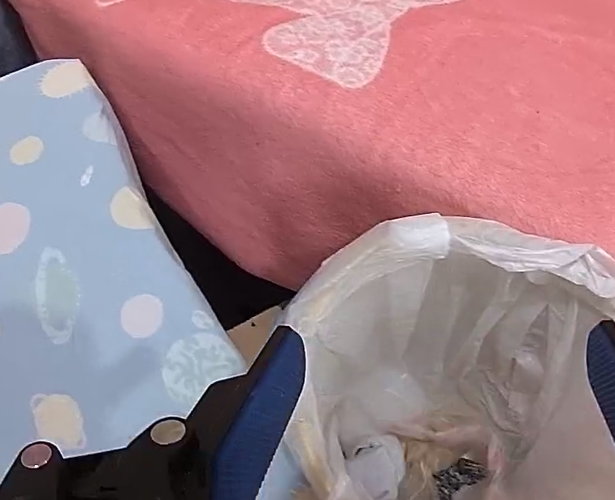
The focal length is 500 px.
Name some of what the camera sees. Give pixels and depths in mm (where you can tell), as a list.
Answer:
- bin (466, 400): 443 mm
- pink sofa (442, 91): 385 mm
- dotted blue cloth (3, 189)

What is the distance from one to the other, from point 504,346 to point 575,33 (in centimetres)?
35.3

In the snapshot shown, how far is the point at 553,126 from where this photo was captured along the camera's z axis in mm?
372

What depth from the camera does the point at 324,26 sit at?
42.1 centimetres

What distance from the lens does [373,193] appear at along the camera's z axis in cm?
37.6

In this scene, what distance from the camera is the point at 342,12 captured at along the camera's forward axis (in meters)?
0.44

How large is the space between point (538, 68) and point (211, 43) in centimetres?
30.5

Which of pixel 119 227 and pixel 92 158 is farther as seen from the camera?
pixel 92 158

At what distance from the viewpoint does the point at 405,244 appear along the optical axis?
318 mm

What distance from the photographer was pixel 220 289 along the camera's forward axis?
565 mm

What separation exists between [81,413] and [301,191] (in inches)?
9.71

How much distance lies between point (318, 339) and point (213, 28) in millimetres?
284

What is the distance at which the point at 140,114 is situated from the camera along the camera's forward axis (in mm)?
489

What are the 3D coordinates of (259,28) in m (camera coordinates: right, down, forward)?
(-0.050, -0.191, 0.410)

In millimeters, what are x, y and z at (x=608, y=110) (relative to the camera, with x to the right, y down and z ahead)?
(273, -127, 386)

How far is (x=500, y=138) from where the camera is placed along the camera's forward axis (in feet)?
1.18

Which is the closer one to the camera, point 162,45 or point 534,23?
point 162,45
